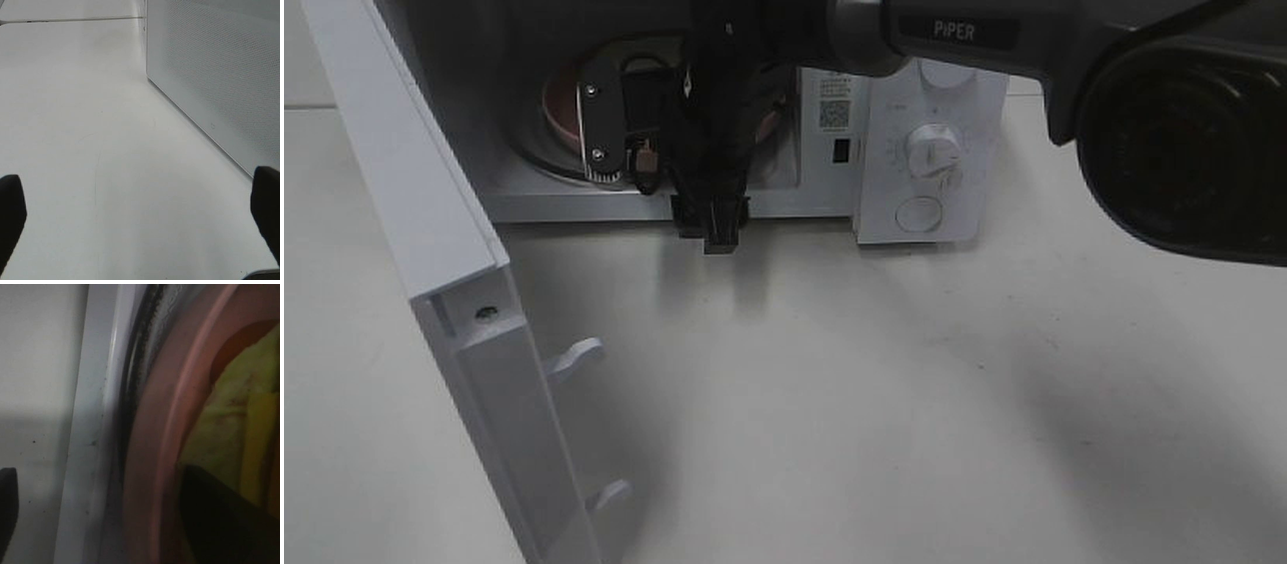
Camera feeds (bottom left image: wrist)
### Operator check: the sandwich seen at (x=230, y=412) left or right of TCP?
Right.

